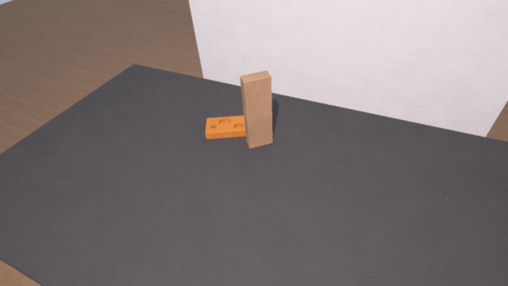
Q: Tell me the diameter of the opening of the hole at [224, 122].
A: around 26 mm
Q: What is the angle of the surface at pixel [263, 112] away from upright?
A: around 0 deg
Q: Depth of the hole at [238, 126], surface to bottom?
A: around 8 mm
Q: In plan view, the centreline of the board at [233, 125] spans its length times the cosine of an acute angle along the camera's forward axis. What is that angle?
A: around 90 deg
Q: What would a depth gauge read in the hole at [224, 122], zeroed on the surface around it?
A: around 6 mm
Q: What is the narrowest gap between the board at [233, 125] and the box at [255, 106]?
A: around 15 mm
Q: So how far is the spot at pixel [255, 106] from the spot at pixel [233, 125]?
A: around 114 mm
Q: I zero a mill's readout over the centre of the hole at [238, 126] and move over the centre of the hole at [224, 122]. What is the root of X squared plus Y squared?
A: around 35 mm
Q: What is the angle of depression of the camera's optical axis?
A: around 42 deg
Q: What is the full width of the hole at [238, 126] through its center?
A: around 21 mm
